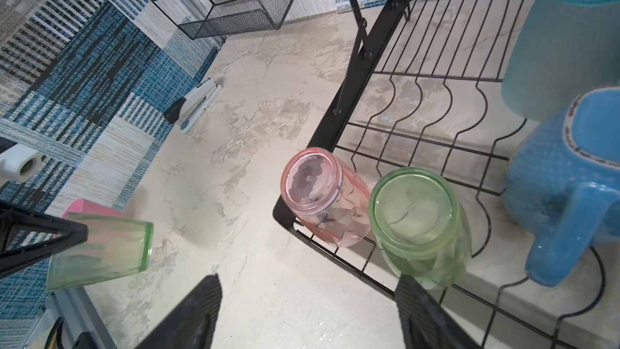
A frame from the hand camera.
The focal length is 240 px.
The teal tumbler seen at (572, 33) is at a depth of 172mm.
The approach depth from the fingertips to the racked green tumbler seen at (419, 218) is about 72mm.
The side-to-side move that centers the gripper on the peach-pink tumbler seen at (324, 197) is 13mm right.
Moving straight along its axis, the tool tip reaches the level of the peach-pink tumbler seen at (324, 197) after 111mm.
In the gripper's forward direction, the gap from the tips to the light-blue mug seen at (572, 182) measures 57mm.
To bring the tool in line with the light-blue mug seen at (572, 182), nudge it right.
Relative to the gripper, the racked green tumbler seen at (419, 218) is on the right.
